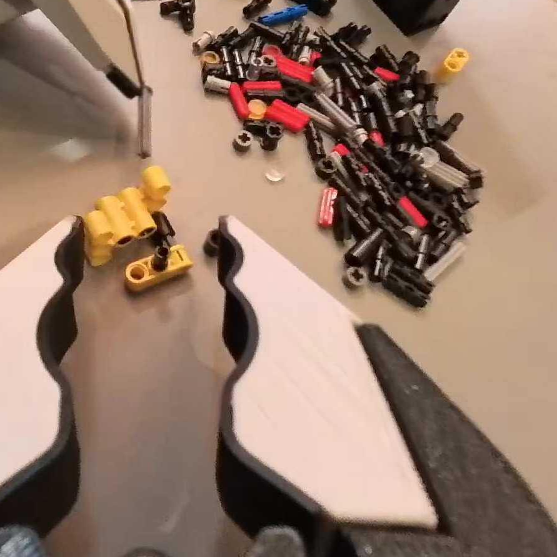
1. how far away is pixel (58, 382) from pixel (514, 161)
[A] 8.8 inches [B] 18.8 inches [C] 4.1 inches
A
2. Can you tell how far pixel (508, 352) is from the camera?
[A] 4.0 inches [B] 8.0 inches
B
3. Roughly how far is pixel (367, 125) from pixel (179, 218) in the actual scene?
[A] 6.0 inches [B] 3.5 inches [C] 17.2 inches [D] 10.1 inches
B
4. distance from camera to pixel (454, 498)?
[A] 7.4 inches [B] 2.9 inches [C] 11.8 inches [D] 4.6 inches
B
